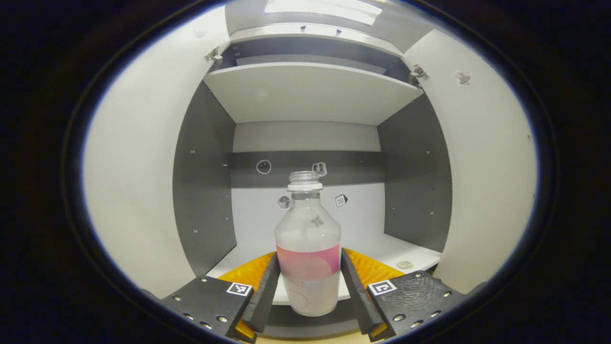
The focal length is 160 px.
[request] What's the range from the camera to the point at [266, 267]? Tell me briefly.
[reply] That's 10.7 centimeters.
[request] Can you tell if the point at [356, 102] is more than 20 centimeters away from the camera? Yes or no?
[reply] yes
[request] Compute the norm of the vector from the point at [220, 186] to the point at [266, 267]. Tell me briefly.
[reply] ~31.1 centimeters
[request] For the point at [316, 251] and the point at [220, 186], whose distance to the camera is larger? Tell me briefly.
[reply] The point at [220, 186] is further away.
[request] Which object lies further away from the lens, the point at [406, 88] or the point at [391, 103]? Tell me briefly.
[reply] The point at [391, 103], by depth.
